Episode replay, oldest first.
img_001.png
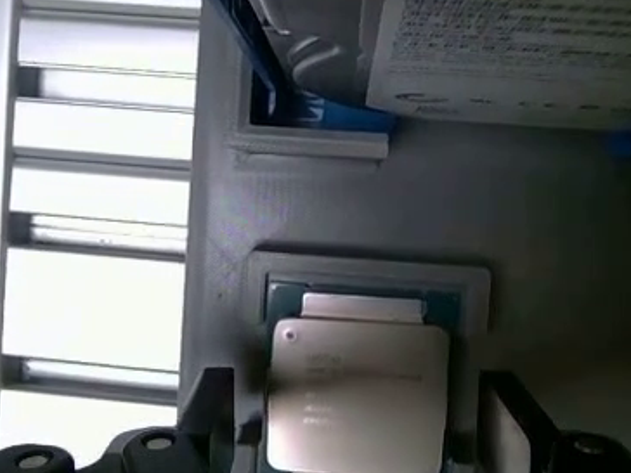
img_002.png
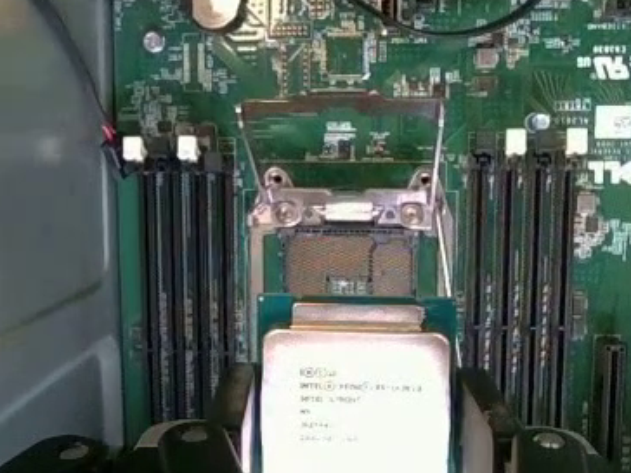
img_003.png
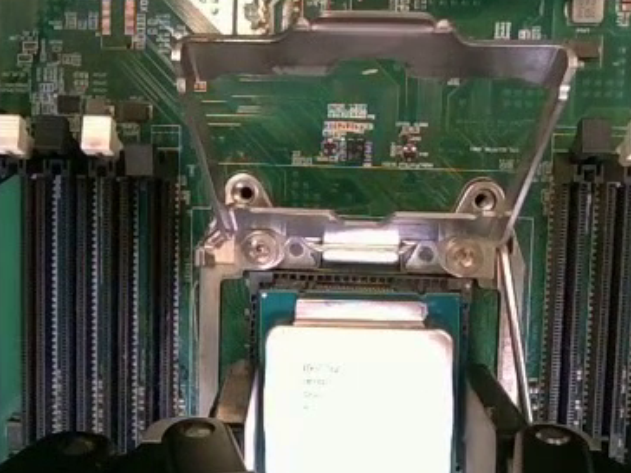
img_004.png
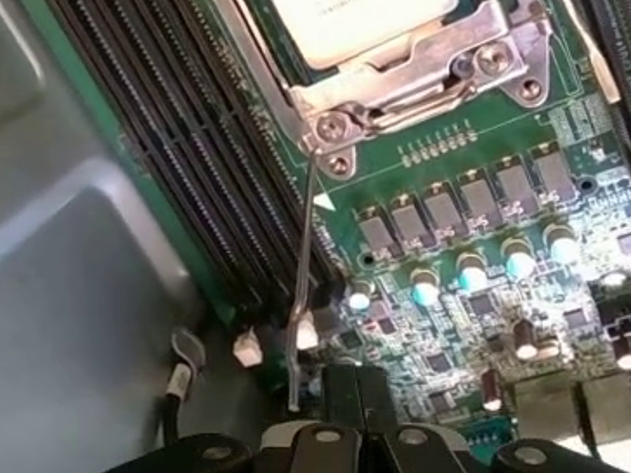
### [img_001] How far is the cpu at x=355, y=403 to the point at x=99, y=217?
0.083 m.

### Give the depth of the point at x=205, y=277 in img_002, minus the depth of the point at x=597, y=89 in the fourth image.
0.091 m.

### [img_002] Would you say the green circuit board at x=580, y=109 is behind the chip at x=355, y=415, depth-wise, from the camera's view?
Yes.

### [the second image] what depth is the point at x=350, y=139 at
0.255 m.

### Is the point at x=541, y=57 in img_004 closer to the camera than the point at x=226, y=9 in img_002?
Yes.

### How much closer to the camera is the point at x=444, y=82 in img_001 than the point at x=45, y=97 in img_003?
0.058 m.

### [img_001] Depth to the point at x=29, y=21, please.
0.177 m.

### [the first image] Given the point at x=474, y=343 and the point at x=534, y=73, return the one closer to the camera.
The point at x=534, y=73.

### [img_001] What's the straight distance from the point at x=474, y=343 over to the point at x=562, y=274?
0.028 m.

